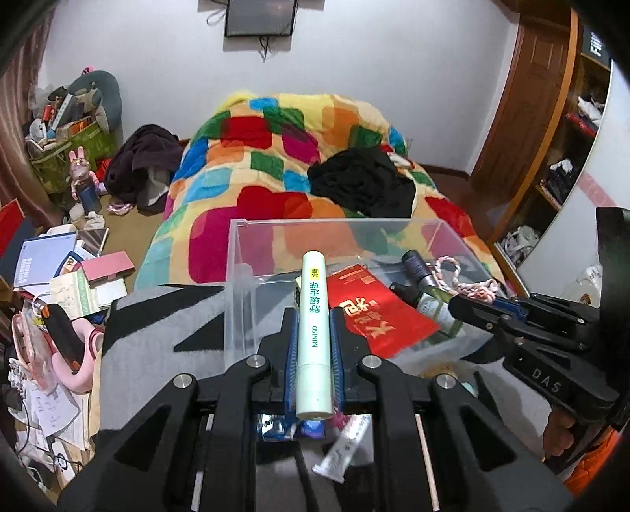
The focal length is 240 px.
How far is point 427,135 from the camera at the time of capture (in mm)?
1785

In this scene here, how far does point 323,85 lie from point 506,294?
1.627 metres

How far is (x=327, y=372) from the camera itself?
89 millimetres

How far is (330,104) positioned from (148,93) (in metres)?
1.288

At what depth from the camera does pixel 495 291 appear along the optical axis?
0.470ft

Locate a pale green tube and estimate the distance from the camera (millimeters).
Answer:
(314, 339), 102 millimeters

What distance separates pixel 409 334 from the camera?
151 millimetres

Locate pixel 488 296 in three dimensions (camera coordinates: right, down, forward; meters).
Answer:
(0.127, 0.031, 0.142)

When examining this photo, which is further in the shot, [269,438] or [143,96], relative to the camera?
[143,96]

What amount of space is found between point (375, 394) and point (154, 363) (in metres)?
0.203

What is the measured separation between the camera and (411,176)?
2.416 ft

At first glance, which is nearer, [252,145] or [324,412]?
[324,412]

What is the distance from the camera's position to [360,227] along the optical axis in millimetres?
260

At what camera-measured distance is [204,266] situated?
0.356 m

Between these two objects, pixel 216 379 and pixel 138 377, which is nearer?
pixel 216 379

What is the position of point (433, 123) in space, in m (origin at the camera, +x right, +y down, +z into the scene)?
(1.023, -1.137, 1.694)

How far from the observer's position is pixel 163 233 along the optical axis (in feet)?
1.423

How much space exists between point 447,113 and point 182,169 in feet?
6.892
